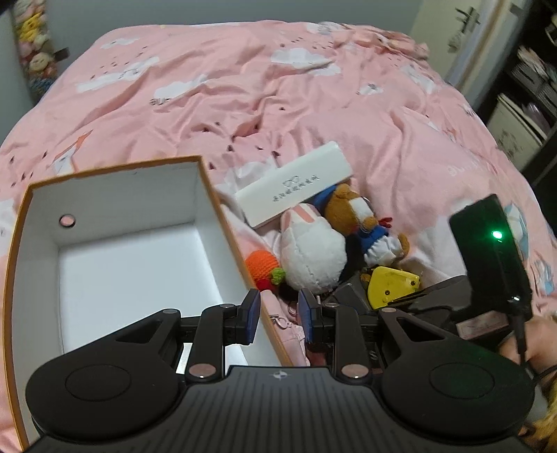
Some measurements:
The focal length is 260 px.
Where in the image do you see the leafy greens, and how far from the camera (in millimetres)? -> no leafy greens in view
What's the range from the camera to the pink quilt near (279, 105)? -> 421 millimeters
